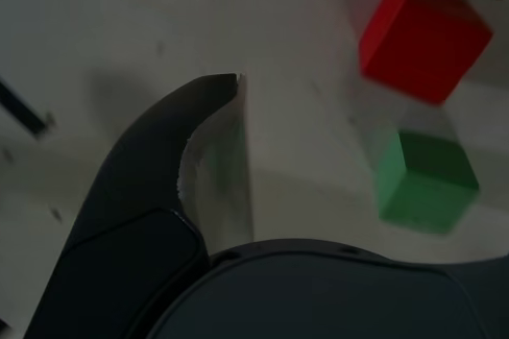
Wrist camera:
From this photo, how wide is the small green matte cube at (427, 182) (centimetres)?
Answer:
5.5 centimetres
Compare the red cube at (422, 39) with the small green matte cube at (427, 182): which one is closer to the camera?
Answer:
the red cube
